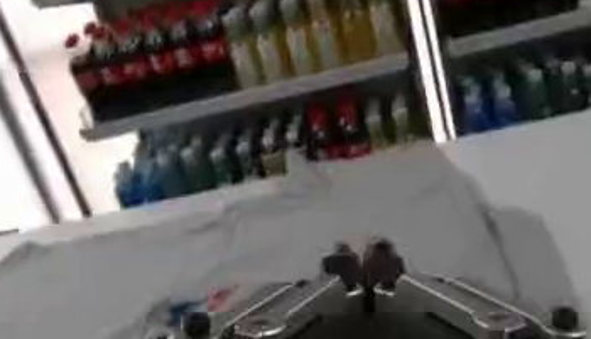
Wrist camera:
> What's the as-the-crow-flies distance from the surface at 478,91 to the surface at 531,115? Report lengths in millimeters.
approx 144 mm
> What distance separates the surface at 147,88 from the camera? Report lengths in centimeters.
Maybe 151.9 cm.
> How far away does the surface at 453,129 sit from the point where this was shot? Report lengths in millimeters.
Somewhere near 1300 mm.
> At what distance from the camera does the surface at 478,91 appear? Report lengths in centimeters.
Depth: 140.0 cm.
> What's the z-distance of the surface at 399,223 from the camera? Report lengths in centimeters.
It's 51.7 cm away.
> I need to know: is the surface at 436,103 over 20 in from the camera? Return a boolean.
true
